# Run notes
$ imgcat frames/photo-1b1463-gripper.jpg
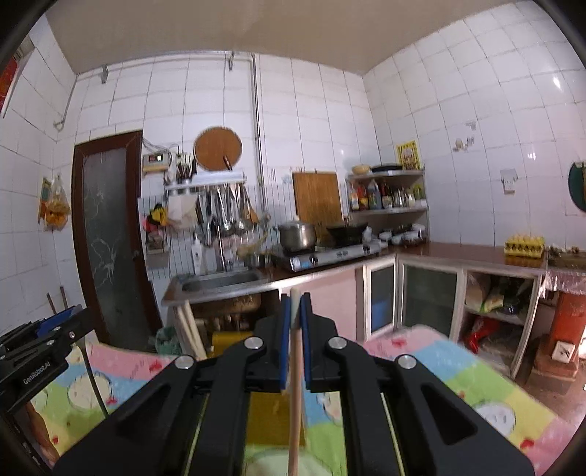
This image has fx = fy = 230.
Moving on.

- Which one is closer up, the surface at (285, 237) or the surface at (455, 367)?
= surface at (455, 367)
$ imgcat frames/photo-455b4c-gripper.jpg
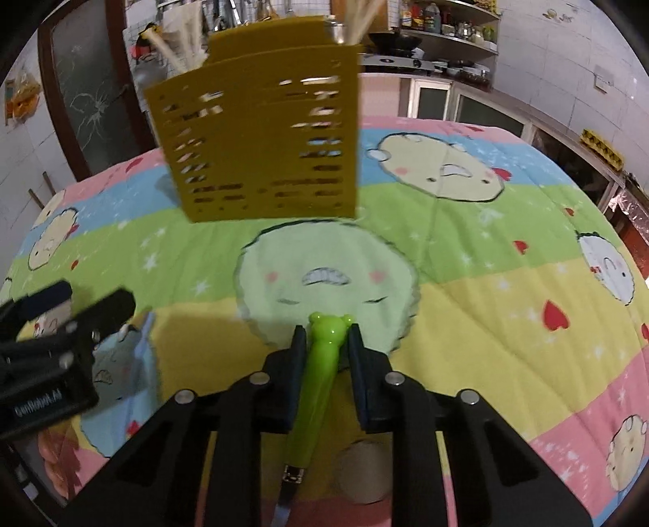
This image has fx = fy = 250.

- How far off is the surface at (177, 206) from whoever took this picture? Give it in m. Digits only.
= 0.22
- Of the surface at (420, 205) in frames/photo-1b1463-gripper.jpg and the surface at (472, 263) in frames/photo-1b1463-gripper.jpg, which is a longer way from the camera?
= surface at (420, 205) in frames/photo-1b1463-gripper.jpg
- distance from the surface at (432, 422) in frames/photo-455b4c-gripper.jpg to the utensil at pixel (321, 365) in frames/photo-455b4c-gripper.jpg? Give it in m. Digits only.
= 0.06
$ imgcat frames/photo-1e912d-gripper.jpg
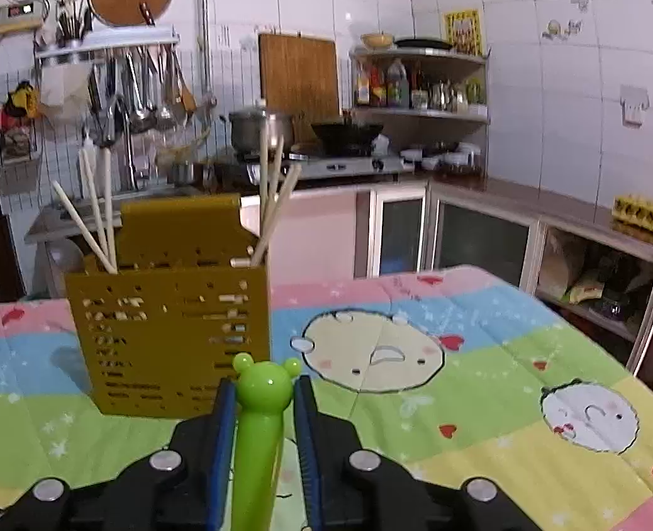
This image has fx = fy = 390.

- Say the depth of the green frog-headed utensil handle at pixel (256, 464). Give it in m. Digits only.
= 0.11
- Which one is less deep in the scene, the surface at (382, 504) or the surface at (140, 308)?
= surface at (382, 504)
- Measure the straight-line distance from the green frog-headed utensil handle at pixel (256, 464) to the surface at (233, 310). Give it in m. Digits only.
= 0.16
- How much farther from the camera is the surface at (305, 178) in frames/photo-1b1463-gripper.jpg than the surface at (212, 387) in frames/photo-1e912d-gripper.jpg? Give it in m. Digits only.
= 1.56
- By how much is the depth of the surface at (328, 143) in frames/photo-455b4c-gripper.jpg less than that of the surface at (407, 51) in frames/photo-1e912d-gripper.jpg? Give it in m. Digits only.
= 1.58
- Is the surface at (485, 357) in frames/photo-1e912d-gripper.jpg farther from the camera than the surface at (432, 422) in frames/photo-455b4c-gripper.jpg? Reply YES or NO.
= YES
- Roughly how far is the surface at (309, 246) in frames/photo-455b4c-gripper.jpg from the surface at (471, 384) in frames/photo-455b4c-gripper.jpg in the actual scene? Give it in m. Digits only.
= 0.13
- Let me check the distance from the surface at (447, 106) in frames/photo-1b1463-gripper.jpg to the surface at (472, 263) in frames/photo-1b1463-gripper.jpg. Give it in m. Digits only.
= 1.35
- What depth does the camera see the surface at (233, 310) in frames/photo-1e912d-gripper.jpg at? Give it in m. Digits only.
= 0.26
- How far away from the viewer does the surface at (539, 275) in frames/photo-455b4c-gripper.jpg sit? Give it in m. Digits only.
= 0.14
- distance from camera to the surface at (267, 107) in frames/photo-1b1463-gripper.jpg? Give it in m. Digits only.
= 1.68
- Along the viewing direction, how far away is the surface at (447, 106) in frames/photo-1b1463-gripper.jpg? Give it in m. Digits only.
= 1.33
